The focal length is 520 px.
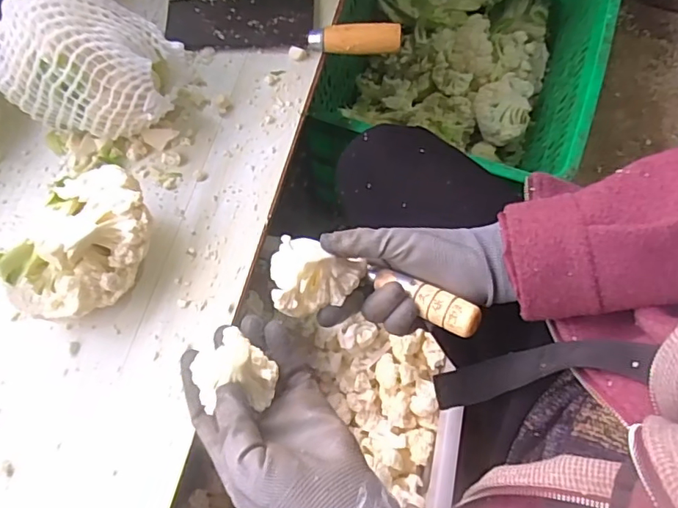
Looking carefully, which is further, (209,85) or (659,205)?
(209,85)

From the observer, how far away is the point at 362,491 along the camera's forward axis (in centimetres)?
29.7

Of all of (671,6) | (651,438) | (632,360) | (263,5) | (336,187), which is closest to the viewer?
(651,438)

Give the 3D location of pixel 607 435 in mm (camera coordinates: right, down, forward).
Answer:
(158, 107, 316)

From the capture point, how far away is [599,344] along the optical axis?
0.35 m

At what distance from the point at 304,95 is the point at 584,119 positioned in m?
0.34

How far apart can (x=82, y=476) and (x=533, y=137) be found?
0.81m

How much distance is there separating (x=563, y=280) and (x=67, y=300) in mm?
389

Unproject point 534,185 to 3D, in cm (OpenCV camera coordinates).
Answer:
(17.6, -6.3, 47.4)

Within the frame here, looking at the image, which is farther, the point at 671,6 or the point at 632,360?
the point at 671,6

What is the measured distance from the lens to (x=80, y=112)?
475 mm

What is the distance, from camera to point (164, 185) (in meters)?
0.53

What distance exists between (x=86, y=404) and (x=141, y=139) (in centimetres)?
26.1

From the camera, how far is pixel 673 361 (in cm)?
22.7

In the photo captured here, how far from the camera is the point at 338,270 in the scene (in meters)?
0.41

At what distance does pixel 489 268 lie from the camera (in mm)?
403

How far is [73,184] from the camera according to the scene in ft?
1.48

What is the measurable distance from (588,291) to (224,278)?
0.31 metres

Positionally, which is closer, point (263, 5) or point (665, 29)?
point (263, 5)

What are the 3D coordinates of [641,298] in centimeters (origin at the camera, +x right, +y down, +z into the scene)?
(20.9, 3.1, 36.7)

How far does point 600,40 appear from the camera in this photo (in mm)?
683

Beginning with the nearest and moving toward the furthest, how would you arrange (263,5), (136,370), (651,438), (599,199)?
(651,438)
(599,199)
(136,370)
(263,5)

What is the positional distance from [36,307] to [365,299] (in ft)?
0.90
